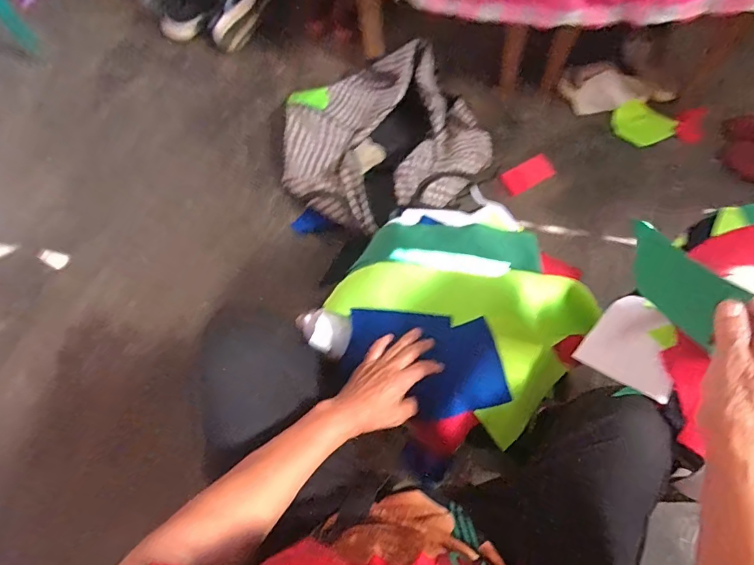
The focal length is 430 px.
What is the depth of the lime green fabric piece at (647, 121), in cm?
117.2
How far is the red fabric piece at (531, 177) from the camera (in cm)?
112.2
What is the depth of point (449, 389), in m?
0.60
